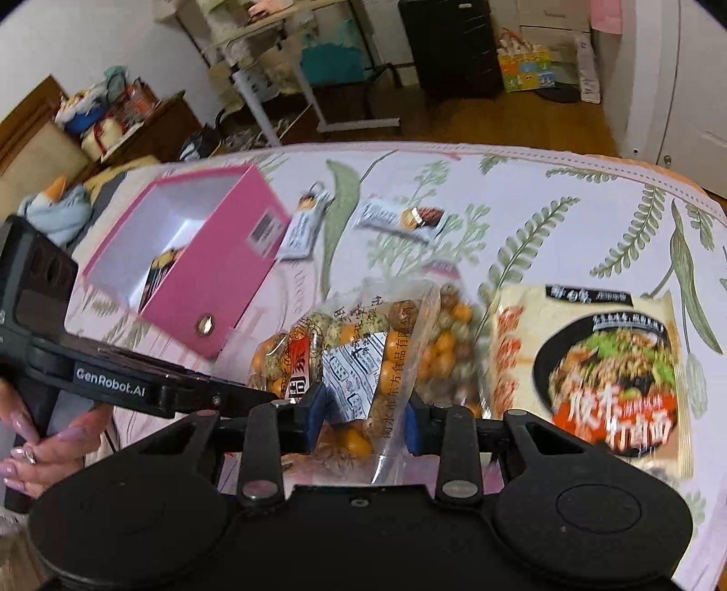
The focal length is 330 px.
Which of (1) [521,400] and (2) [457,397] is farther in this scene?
(2) [457,397]

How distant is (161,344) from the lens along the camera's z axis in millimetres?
410

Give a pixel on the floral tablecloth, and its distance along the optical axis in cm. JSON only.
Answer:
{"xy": [567, 218], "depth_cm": 29.5}

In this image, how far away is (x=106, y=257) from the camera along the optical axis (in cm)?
44.2

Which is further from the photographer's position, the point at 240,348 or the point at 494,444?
the point at 240,348

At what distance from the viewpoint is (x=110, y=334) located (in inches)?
18.72

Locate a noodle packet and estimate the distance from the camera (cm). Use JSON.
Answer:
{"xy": [590, 363], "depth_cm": 18.9}

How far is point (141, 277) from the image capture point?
1.679ft

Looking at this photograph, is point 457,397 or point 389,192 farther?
point 389,192

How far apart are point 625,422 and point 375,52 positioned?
177.5 centimetres

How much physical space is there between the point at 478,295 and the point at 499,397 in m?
0.116

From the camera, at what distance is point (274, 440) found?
0.078 m

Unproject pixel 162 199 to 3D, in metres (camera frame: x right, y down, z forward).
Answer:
(-0.351, -0.208, 0.507)

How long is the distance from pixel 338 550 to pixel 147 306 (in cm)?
30.8

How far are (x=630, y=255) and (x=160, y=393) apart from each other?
0.385 meters

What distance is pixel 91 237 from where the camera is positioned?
0.769m

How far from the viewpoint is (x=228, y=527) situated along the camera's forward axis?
4.5cm

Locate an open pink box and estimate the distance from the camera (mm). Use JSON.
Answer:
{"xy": [236, 282], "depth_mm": 365}

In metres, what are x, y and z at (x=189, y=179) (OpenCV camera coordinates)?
(-0.248, -0.199, 0.424)

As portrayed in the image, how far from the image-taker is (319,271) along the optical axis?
0.370 m
